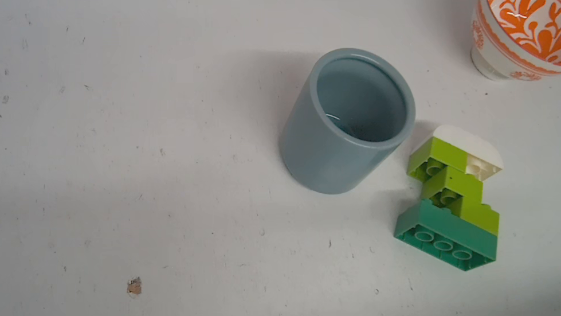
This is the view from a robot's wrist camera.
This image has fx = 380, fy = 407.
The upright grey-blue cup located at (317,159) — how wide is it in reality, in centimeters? 7 cm
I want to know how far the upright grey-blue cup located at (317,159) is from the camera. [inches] 11 in
